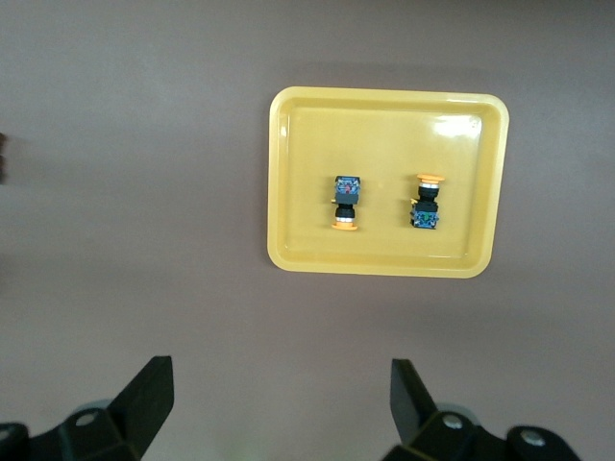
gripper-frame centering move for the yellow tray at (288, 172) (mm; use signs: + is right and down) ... [-17, -103]
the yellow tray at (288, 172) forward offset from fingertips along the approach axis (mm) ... 412
